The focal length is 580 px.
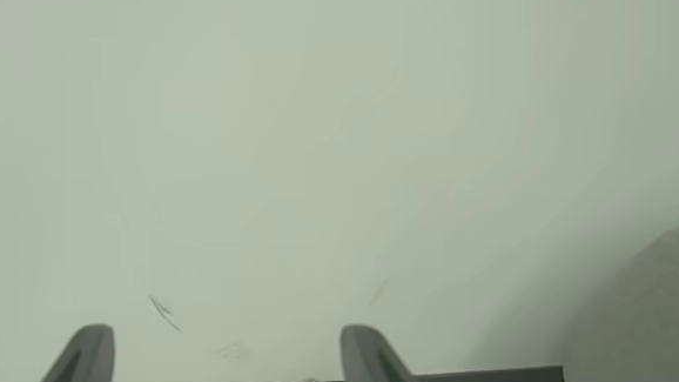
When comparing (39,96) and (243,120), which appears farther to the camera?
(243,120)

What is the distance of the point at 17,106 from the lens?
485 mm

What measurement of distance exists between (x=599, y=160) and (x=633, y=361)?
21.6cm

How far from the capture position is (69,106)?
0.498m

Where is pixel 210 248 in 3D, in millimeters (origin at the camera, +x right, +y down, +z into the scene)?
(-135, 62, 600)

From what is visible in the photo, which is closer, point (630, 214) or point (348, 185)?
point (348, 185)

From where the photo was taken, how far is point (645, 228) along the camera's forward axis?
2.432 ft

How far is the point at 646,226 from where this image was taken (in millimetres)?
740

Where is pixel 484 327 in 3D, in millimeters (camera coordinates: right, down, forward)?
(185, 176, 757)

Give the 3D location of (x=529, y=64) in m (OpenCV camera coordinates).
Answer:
(0.180, -0.119, 0.605)

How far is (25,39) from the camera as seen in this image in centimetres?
46.6

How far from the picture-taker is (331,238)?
635mm

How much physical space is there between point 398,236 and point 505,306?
0.634 feet

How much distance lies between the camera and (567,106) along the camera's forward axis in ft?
2.094

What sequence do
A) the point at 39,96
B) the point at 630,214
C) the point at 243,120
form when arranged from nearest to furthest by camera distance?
1. the point at 39,96
2. the point at 243,120
3. the point at 630,214

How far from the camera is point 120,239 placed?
56.6 cm

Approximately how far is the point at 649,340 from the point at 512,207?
18.8 cm

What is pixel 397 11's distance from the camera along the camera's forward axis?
1.801 ft

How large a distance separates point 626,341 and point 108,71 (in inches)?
22.10

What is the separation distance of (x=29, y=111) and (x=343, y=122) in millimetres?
294

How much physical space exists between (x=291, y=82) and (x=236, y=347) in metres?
0.321

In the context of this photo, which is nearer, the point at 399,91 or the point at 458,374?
the point at 399,91

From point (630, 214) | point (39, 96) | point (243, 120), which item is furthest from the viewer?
point (630, 214)
